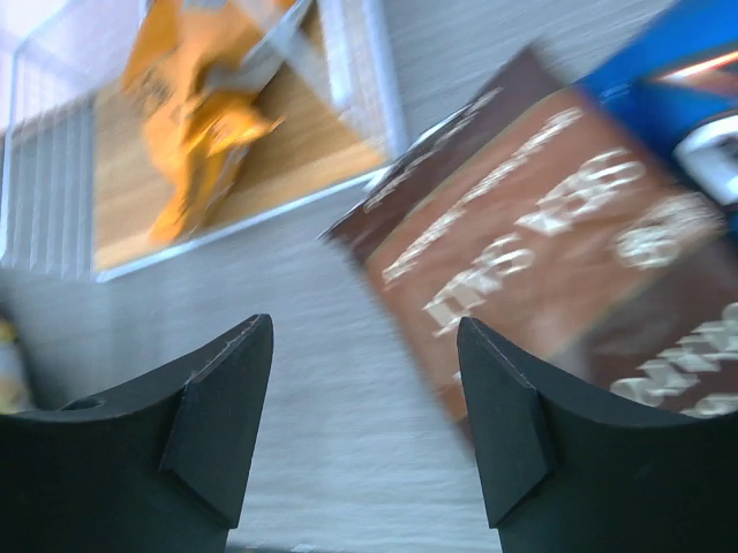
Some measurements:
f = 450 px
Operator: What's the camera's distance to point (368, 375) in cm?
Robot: That's 28.3 cm.
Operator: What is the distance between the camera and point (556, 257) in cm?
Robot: Point (556, 257) sits about 20.6 cm away.
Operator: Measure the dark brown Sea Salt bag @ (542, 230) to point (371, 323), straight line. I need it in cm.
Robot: 12.2 cm or so.
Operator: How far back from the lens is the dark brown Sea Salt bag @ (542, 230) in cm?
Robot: It's roughly 21.0 cm from the lens.
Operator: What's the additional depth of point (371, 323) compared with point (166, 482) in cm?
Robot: Estimated 21.3 cm.
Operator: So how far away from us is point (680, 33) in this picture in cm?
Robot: 19.9 cm from the camera.
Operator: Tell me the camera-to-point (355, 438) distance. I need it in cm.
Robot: 28.0 cm or so.
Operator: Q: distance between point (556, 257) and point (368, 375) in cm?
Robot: Roughly 13.5 cm in a straight line.
